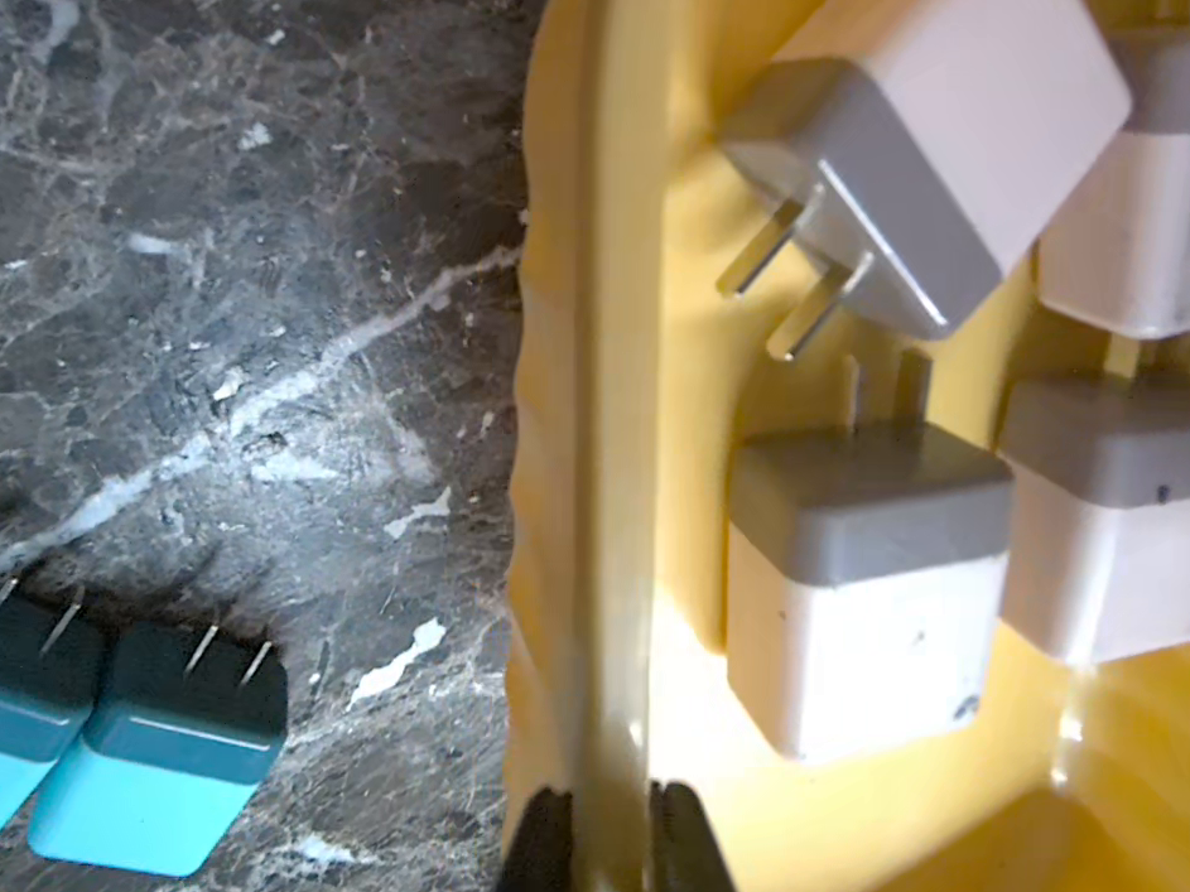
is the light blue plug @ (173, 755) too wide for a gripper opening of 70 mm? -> No.
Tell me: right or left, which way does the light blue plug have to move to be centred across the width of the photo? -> Right.
